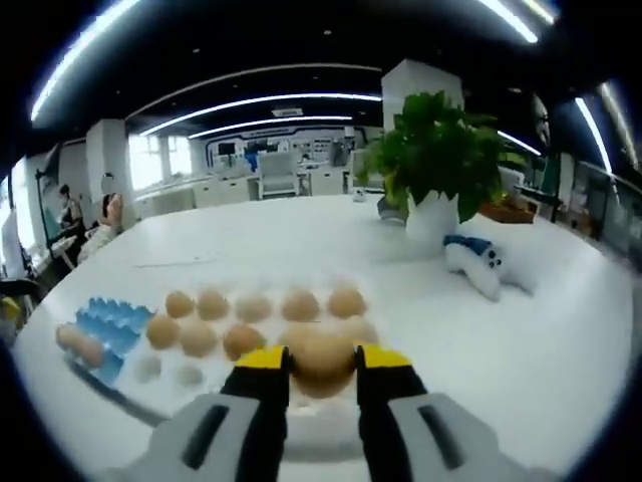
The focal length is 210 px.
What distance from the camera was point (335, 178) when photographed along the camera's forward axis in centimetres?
244.3

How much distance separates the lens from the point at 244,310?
21.2cm

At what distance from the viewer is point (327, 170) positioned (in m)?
2.485

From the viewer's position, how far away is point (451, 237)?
424 mm

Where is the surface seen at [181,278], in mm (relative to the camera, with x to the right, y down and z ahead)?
(-279, 58, 342)

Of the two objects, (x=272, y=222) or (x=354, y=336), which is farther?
(x=272, y=222)

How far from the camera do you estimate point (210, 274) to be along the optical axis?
0.357 meters

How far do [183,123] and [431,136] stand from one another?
22.356 feet

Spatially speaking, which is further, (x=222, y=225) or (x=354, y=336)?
(x=222, y=225)

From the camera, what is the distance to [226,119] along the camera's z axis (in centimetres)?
515.4

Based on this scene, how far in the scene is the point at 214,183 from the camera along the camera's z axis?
231.9 cm

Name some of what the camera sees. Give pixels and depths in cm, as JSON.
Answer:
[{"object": "potted plant", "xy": [436, 166], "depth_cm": 31.5}, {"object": "small white toy", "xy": [482, 263], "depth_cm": 28.5}, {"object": "egg", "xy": [321, 362], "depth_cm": 10.3}, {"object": "white tray", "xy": [191, 380], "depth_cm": 13.5}]

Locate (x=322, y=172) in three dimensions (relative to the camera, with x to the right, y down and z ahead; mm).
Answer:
(-14, -924, 2431)

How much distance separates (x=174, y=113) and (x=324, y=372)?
5950mm

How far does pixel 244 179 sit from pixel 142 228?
178.3 cm

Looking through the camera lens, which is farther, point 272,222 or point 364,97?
point 364,97

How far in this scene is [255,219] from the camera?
67.6 cm

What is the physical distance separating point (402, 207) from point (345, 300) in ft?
0.828
